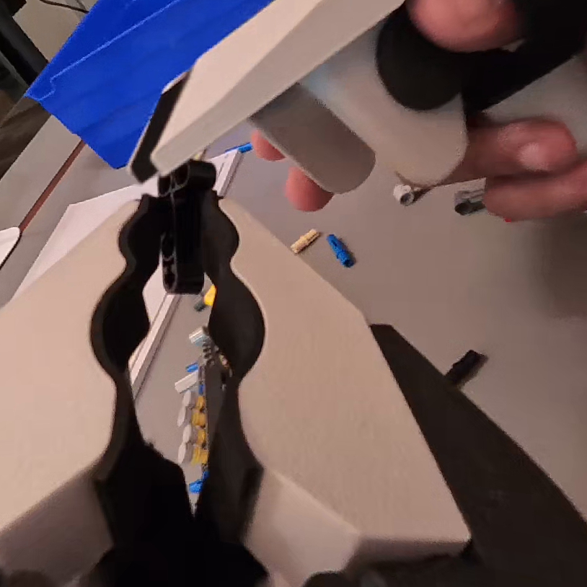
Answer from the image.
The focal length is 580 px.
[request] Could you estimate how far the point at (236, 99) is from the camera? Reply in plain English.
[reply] Looking through the camera, the point at (236, 99) is about 12.2 cm away.
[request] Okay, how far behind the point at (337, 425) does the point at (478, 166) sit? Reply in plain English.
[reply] The distance from the camera to the point at (478, 166) minus the distance to the point at (337, 425) comes out to 10.3 cm.
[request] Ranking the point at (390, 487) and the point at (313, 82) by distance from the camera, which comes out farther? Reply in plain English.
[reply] Between the point at (390, 487) and the point at (313, 82), the greater distance from the camera belongs to the point at (313, 82).
